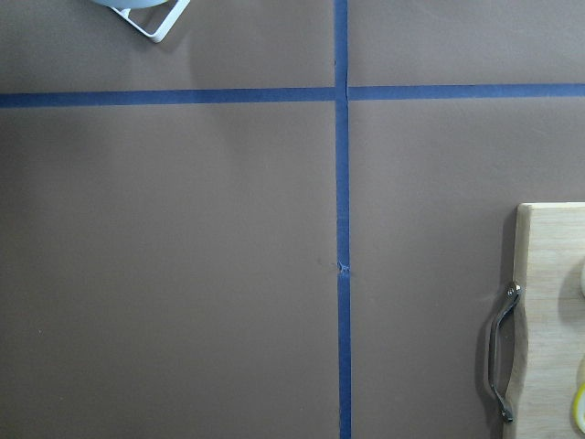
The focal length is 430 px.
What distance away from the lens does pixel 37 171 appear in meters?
0.310

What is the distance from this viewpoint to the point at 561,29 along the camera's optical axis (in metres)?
0.318

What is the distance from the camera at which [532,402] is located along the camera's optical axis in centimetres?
33.8

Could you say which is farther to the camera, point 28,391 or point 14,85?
point 28,391

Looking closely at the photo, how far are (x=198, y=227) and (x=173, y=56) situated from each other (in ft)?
0.410

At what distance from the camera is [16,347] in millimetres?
326

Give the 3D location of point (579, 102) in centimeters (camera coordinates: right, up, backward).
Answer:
(22.0, 9.2, -32.5)

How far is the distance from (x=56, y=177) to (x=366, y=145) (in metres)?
0.230

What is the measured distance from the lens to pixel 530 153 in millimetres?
328

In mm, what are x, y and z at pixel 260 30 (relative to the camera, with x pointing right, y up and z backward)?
(-23, 138, -306)

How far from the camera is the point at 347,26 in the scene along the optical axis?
30.9cm

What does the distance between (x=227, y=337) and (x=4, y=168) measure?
0.207 metres

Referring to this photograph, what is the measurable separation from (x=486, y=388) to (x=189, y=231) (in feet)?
0.895

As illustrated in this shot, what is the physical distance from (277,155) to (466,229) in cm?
15.8

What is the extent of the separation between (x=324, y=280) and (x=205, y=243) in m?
0.097

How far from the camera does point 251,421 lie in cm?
34.4

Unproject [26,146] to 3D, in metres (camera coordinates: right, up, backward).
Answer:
(-0.193, 0.055, -0.308)

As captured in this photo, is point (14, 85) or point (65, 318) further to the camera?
point (65, 318)

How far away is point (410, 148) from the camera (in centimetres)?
32.3

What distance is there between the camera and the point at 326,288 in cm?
33.3
